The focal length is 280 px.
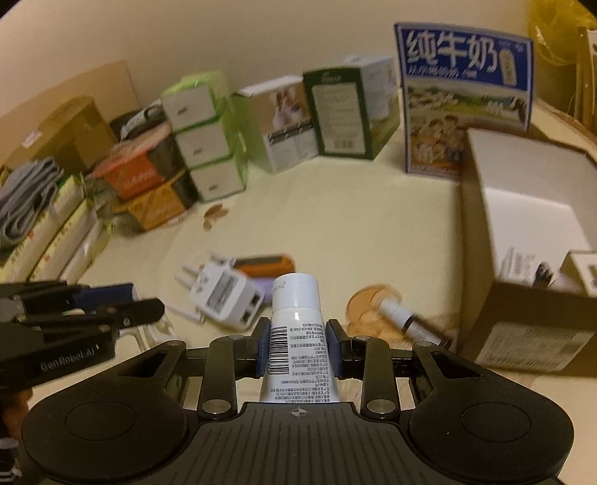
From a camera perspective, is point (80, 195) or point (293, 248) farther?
point (80, 195)

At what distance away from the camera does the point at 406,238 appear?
0.363m

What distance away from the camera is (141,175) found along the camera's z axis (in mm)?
475

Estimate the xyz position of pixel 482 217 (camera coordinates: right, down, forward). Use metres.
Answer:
(0.161, -0.024, 0.209)

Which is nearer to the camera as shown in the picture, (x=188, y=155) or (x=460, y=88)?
(x=460, y=88)

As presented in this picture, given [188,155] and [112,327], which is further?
[188,155]

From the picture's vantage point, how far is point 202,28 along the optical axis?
94.6 cm

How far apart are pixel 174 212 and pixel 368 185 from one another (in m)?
0.393

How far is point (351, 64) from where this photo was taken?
1.533ft

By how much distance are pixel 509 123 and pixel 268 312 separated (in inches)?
18.33

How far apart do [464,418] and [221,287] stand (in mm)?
285

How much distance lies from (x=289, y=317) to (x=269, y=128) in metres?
0.491

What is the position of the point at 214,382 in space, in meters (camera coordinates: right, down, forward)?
(-0.023, 0.037, 0.066)

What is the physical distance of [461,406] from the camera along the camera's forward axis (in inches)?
1.95

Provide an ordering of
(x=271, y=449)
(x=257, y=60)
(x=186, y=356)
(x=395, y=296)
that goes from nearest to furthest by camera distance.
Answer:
(x=271, y=449)
(x=186, y=356)
(x=395, y=296)
(x=257, y=60)

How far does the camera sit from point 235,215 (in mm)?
500

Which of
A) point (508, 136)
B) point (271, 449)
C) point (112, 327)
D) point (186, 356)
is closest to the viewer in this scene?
point (271, 449)

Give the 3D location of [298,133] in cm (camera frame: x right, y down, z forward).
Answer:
(-0.1, -23.3, 57.3)

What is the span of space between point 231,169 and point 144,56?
1.162 m

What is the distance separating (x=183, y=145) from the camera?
1.581ft

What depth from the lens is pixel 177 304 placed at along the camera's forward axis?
35.8cm

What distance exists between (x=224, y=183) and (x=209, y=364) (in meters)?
0.514

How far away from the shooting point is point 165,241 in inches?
19.49
